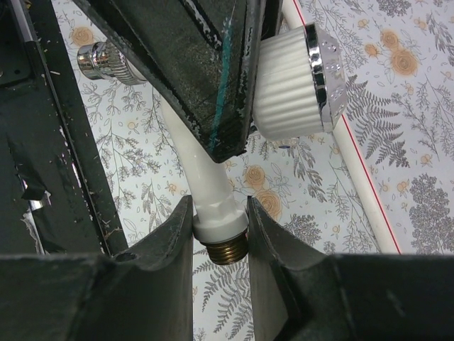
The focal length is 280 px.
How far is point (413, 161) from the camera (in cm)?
40.4
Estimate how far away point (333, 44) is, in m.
0.087
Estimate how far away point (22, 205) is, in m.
0.319
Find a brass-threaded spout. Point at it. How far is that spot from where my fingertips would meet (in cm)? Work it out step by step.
Where the fingertips would meet: pixel (221, 204), depth ≈ 14.9 cm
Brass-threaded spout: pixel (230, 251), depth ≈ 12.4 cm
Ahead = object depth - fingertip depth = 12.4 - 14.9 = -2.5 cm
Right of the fingertips ≈ 0.4 cm
Down from the fingertips ≈ 1.8 cm
Total distance = √(ahead² + right² + down²) = √((-2.5)² + 0.4² + 1.8²) = 3.1 cm
